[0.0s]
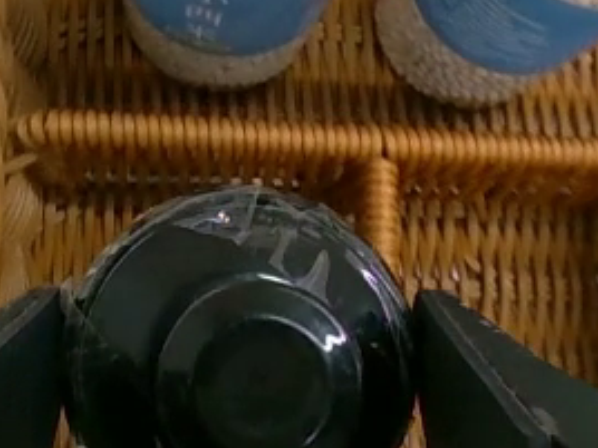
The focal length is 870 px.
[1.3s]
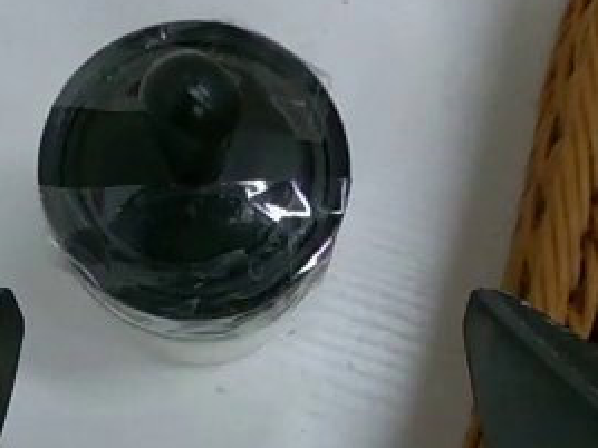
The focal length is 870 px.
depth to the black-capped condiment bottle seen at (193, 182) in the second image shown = 16.2 cm.
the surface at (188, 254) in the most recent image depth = 16.6 cm.
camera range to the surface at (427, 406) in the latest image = 27.4 cm.
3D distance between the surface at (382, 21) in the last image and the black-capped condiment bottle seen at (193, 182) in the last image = 16.0 cm.
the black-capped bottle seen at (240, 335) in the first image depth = 11.8 cm.
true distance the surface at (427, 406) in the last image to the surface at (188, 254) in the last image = 13.4 cm.
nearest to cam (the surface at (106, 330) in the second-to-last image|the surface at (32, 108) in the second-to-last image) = The surface at (106, 330) in the second-to-last image.
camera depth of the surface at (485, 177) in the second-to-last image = 23.6 cm.
